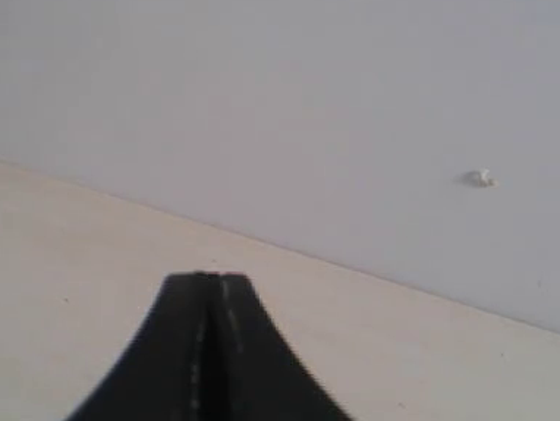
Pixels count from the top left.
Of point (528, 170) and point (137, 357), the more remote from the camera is point (528, 170).
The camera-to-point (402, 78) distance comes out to 63.5 cm.
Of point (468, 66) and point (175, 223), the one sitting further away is point (175, 223).
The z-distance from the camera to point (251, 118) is 67.3 cm.
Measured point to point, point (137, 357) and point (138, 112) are 62.0 cm apart.
